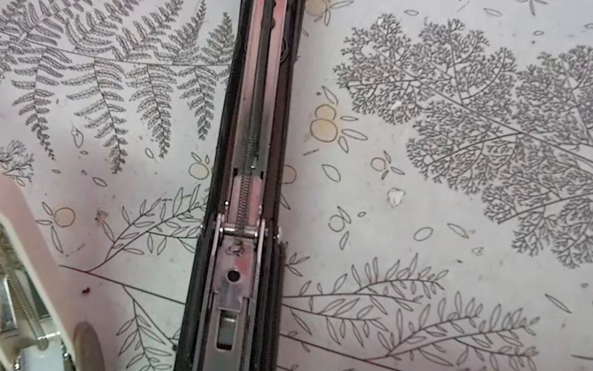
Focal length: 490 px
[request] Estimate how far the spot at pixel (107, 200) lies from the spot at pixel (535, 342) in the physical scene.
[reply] Around 157 millimetres, point to point.
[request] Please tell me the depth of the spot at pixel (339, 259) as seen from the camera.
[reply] Around 182 millimetres.
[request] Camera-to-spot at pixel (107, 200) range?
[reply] That's 183 millimetres.
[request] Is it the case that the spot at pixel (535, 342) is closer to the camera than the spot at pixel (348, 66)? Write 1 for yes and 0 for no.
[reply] 1
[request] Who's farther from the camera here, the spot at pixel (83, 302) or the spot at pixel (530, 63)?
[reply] The spot at pixel (530, 63) is farther.
